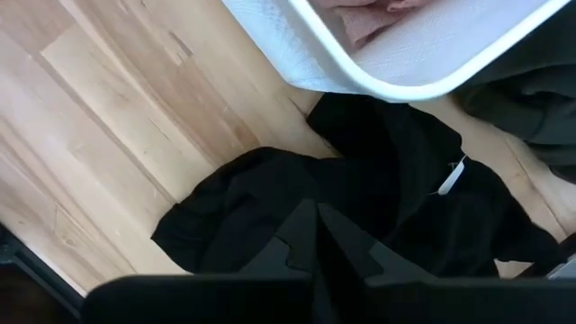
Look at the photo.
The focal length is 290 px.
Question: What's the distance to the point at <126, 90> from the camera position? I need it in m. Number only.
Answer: 0.272

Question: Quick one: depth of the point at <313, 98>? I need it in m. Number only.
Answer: 0.290

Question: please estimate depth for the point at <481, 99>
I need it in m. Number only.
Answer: 0.274

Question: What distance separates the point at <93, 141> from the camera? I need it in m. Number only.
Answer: 0.277

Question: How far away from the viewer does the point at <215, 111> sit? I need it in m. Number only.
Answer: 0.283

